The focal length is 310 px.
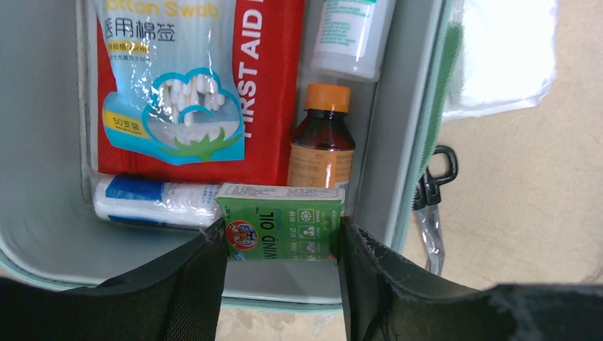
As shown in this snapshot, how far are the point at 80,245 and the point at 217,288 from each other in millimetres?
132

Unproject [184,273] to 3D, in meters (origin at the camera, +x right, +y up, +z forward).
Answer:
(-0.034, -0.028, 0.085)

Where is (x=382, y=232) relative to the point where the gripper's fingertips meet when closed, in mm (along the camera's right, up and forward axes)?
(53, -10, 31)

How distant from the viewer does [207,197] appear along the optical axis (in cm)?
20.8

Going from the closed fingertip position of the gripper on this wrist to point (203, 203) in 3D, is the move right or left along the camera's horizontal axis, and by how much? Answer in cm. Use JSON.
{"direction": "left", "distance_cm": 6.2}

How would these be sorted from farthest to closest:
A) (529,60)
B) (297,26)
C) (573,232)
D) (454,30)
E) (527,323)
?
(573,232) > (529,60) > (297,26) > (454,30) > (527,323)

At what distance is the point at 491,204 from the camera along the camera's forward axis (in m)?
0.261

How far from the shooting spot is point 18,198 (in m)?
0.170

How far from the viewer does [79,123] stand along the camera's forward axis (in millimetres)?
213

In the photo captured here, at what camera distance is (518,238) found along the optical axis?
0.886 ft

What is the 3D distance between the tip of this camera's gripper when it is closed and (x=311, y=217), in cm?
2.3

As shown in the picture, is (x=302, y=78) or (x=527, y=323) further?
(x=302, y=78)

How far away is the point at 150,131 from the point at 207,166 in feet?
0.141

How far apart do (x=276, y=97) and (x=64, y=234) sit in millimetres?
163

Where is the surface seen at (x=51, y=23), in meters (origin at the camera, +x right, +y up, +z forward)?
(-0.151, 0.089, 0.180)

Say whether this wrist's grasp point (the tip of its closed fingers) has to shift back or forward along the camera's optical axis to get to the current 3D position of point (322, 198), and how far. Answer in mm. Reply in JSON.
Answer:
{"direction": "back", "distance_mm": 20}

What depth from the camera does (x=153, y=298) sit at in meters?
0.067

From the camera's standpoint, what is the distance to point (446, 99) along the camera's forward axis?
0.235 meters

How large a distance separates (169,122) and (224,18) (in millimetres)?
73

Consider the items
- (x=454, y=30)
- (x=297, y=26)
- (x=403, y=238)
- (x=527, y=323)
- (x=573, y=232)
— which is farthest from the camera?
(x=573, y=232)

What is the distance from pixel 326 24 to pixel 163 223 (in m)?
0.168

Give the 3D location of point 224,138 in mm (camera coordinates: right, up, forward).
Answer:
(-55, 23, 205)

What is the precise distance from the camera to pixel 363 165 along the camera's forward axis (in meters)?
0.233

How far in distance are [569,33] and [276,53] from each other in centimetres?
22.6

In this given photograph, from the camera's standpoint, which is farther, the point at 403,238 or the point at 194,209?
the point at 194,209

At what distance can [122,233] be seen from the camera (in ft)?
0.698

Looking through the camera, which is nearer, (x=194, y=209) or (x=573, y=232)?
(x=194, y=209)
